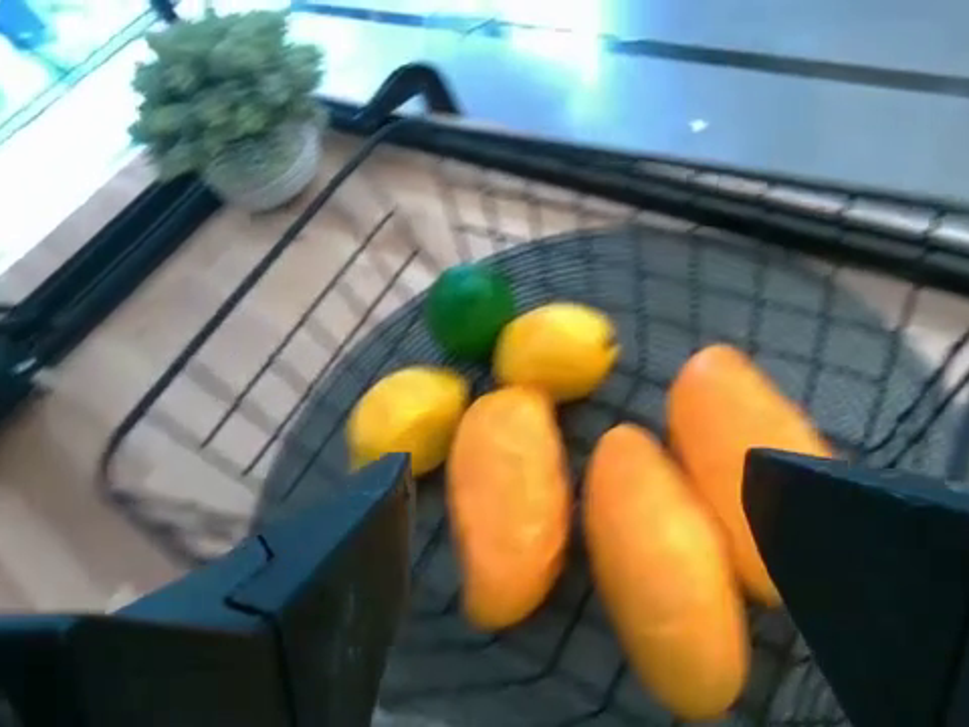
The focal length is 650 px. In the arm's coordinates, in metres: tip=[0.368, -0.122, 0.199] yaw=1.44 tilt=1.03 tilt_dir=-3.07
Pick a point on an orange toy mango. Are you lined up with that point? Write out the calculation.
Orange toy mango: at (655, 538)
Spot straight below the gripper: (691, 673)
Gap right in the image: about -0.006 m
Gap up in the image: about 0.046 m
Image right, in the arm's axes = (cos(yaw), sin(yaw)) = (cos(1.44), sin(1.44)) = (0.130, 0.991)
Image up, in the arm's axes = (-sin(yaw), cos(yaw)) = (-0.991, 0.130)
Move = gap right * image right + gap up * image up = -0.006 * (0.130, 0.991) + 0.046 * (-0.991, 0.130) = (-0.046, 0.000) m
Target = tip + move = (0.368, -0.122) + (-0.046, 0.000) = (0.322, -0.122) m
Length of the move = sqrt((-0.046)^2 + 0.000^2) = 0.046 m
Lined up (within 0.02 m)? 0.046 >= 0.02, so no
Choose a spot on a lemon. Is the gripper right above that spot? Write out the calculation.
Lemon: at (556, 350)
Spot straight below the gripper: (691, 673)
Gap right in the image: about -0.044 m
Gap up in the image: about 0.153 m
Image right, in the arm's axes = (cos(yaw), sin(yaw)) = (cos(1.44), sin(1.44)) = (0.130, 0.991)
Image up, in the arm's axes = (-sin(yaw), cos(yaw)) = (-0.991, 0.130)
Move = gap right * image right + gap up * image up = -0.044 * (0.130, 0.991) + 0.153 * (-0.991, 0.130) = (-0.157, -0.024) m
Target = tip + move = (0.368, -0.122) + (-0.157, -0.024) = (0.211, -0.146) m
Length of the move = sqrt((-0.157)^2 + (-0.024)^2) = 0.159 m
Lined up (within 0.02 m)? 0.159 >= 0.02, so no
